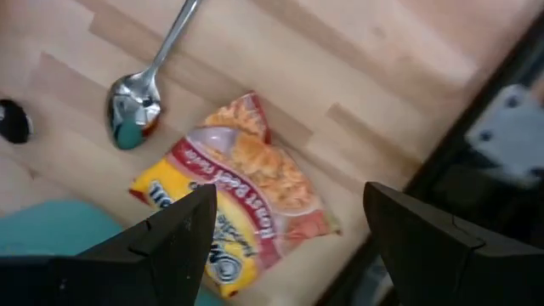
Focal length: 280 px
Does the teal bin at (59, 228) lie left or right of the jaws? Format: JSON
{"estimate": "left"}

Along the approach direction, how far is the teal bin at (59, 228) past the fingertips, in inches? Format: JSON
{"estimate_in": 3.7}

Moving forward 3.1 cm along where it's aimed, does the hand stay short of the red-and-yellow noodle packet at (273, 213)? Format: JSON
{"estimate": true}

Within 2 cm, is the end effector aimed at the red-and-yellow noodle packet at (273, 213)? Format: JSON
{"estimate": false}

